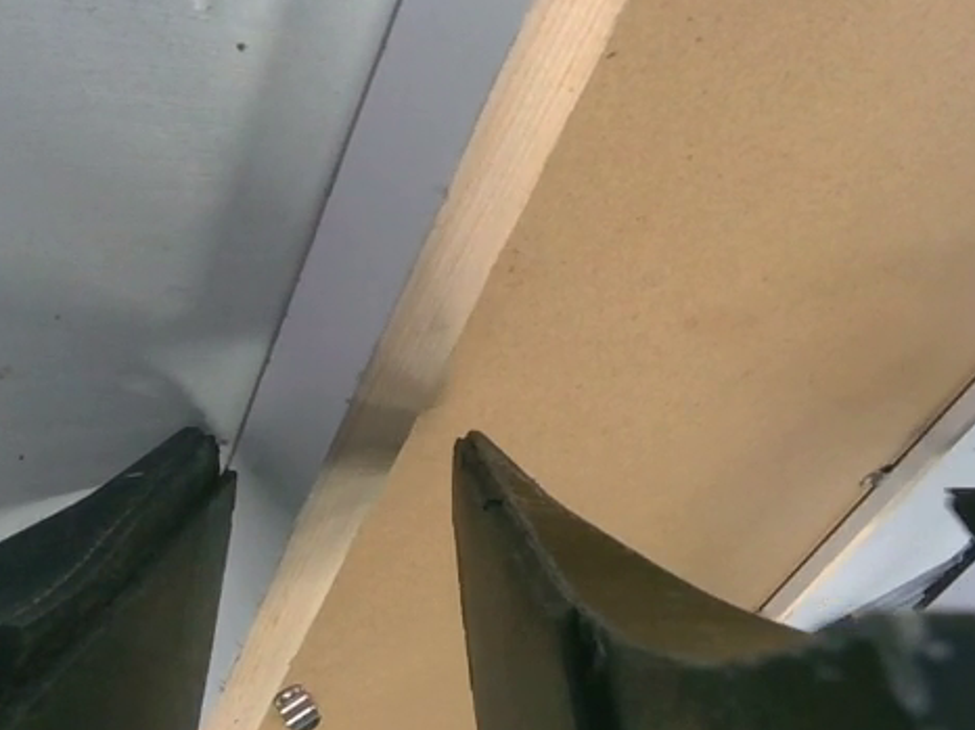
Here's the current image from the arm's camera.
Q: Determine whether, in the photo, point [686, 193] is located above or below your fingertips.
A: above
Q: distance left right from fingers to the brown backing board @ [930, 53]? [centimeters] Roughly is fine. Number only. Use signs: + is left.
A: -11
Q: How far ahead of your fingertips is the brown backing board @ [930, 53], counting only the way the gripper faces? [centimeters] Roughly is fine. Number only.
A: 7
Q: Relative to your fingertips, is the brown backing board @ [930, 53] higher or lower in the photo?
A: higher
